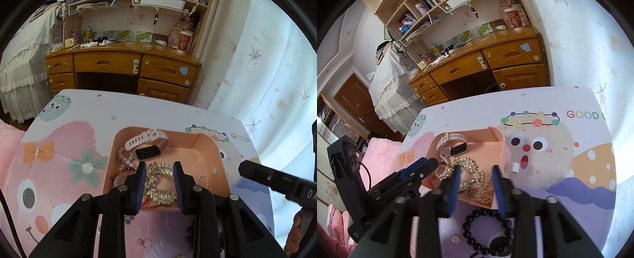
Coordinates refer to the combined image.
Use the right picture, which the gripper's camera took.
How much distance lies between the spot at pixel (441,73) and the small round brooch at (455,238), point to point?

Straight line: 970 millimetres.

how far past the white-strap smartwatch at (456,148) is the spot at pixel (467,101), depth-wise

110 millimetres, approximately.

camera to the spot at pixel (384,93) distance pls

That's 1242 millimetres.

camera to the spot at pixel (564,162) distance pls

161 millimetres.

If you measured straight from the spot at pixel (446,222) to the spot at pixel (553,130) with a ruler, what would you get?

Around 279 millimetres.

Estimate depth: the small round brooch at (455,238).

Looks like 167 millimetres.

